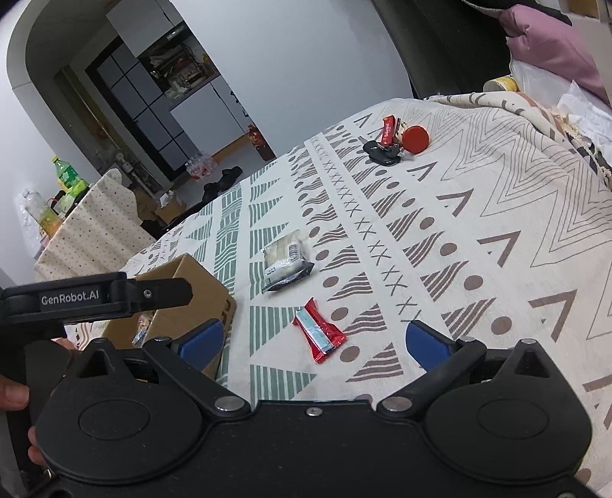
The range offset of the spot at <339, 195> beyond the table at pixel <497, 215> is 0.171 metres.
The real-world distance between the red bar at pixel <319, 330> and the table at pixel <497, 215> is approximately 0.214 metres.
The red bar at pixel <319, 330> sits 0.261 metres from the camera.
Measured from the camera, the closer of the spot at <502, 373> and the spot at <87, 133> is the spot at <502, 373>.
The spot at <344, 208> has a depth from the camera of 0.390 metres.
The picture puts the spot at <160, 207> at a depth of 2.095 metres.
